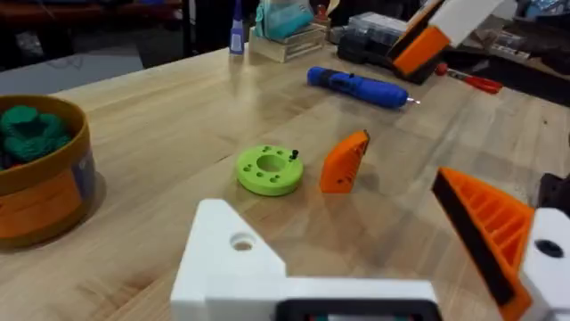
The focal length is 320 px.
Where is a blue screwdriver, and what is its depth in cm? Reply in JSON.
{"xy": [386, 94], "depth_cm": 62.6}
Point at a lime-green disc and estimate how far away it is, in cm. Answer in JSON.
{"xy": [270, 166], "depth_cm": 44.9}
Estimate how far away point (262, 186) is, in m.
0.398
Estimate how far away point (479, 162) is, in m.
0.537
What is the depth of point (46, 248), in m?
0.314
